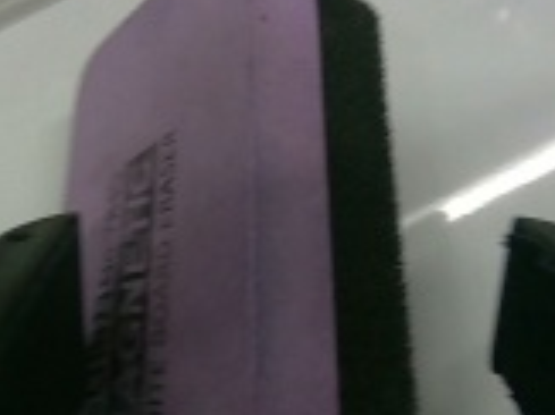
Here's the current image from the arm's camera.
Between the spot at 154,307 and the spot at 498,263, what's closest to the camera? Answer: The spot at 154,307, it seems.
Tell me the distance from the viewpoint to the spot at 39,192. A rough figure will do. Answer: It's roughly 15 centimeters from the lens.
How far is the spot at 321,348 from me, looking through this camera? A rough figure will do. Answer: 8 centimeters from the camera.
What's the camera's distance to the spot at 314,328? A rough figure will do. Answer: It's roughly 8 centimeters from the lens.
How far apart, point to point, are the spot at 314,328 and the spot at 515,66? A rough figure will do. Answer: It's about 10 centimeters.
